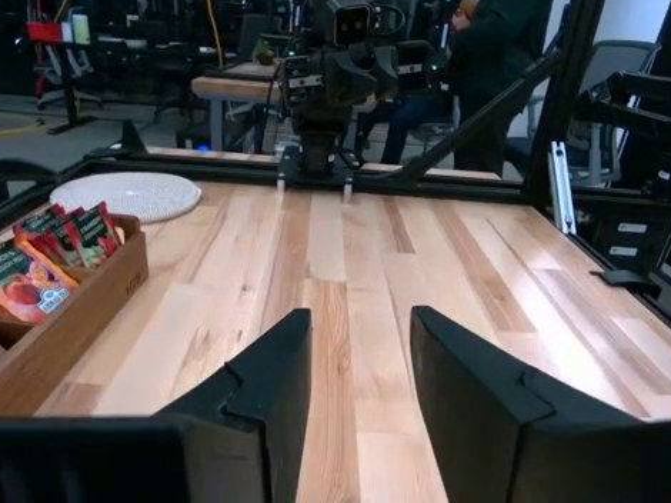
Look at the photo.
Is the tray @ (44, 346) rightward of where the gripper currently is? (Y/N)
N
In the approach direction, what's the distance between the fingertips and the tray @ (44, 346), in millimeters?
Looks like 171 mm.
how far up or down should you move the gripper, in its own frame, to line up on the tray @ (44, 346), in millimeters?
Move the gripper 111 mm down.
